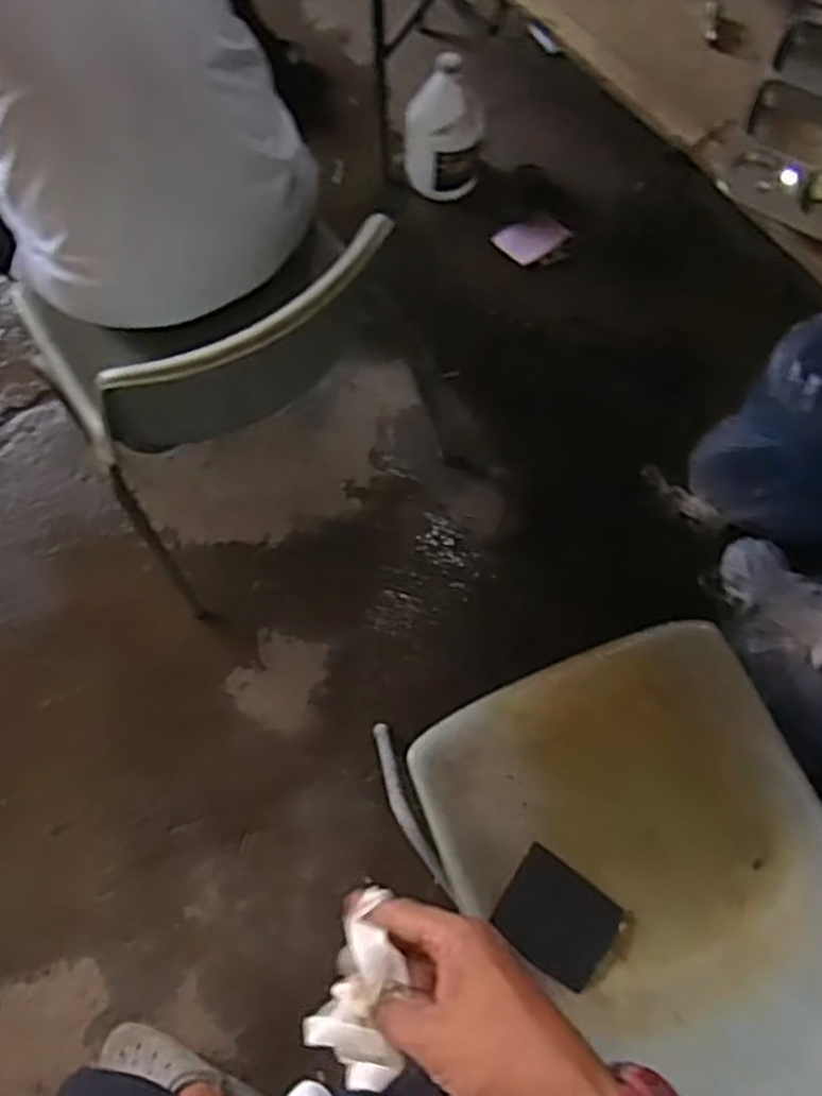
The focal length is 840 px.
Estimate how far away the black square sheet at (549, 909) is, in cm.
104.5
